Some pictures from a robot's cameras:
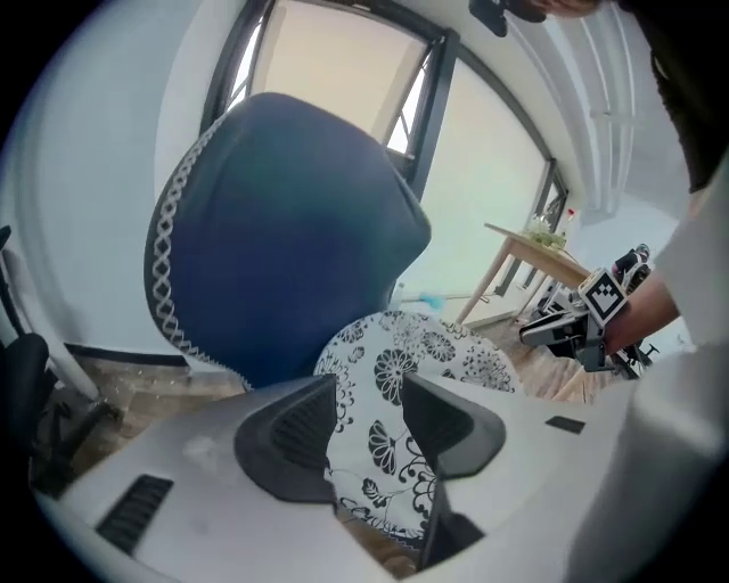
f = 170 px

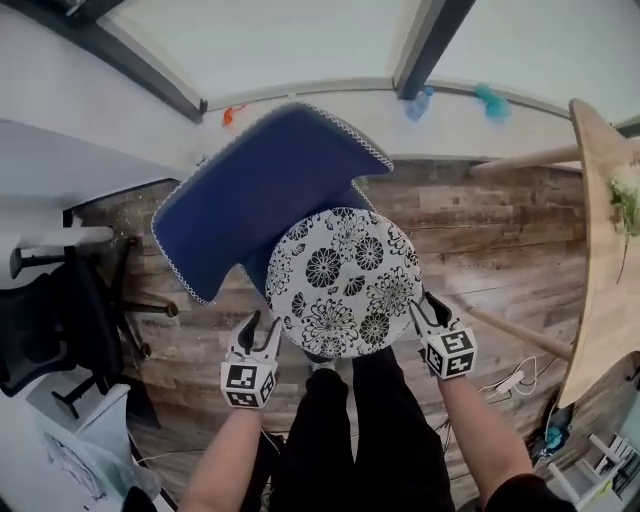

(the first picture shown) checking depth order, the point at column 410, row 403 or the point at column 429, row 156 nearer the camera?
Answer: the point at column 410, row 403
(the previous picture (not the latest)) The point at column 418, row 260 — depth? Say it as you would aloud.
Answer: one hundred five centimetres
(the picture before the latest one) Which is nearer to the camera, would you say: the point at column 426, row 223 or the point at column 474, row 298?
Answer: the point at column 426, row 223
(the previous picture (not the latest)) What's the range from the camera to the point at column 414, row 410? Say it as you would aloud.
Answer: eight centimetres
